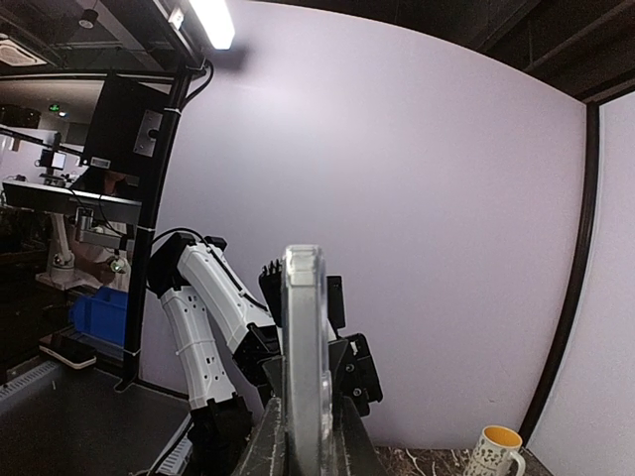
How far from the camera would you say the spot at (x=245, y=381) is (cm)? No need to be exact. Approximately 67 centimeters.
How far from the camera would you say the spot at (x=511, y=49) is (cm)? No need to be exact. Approximately 258 centimeters.
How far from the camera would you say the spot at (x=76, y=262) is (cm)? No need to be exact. Approximately 107 centimeters.
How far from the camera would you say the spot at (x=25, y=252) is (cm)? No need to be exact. Approximately 292 centimeters.
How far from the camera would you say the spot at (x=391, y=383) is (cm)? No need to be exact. Approximately 69 centimeters.
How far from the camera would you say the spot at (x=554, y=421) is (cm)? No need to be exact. Approximately 61 centimeters.
